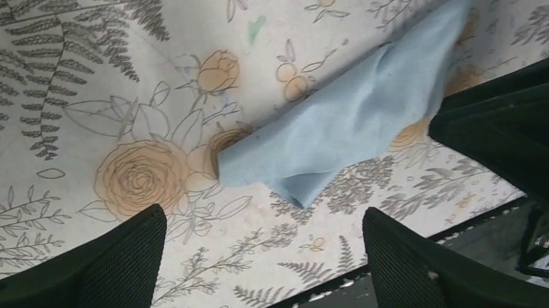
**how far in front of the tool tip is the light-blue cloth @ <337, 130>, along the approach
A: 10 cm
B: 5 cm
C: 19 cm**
B

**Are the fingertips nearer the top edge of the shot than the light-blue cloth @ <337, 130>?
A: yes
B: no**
B

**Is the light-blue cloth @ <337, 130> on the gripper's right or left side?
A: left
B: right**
B

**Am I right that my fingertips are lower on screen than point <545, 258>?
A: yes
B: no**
B

